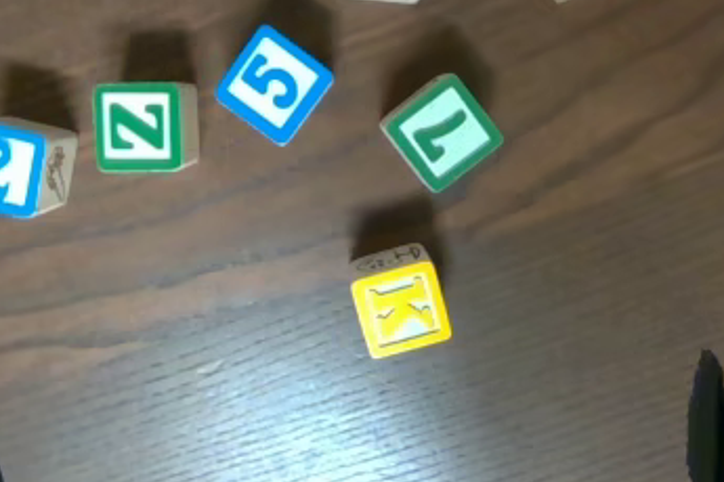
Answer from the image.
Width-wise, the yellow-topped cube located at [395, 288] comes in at 3.0 centimeters.
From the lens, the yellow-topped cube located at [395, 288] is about 24.1 centimeters away.
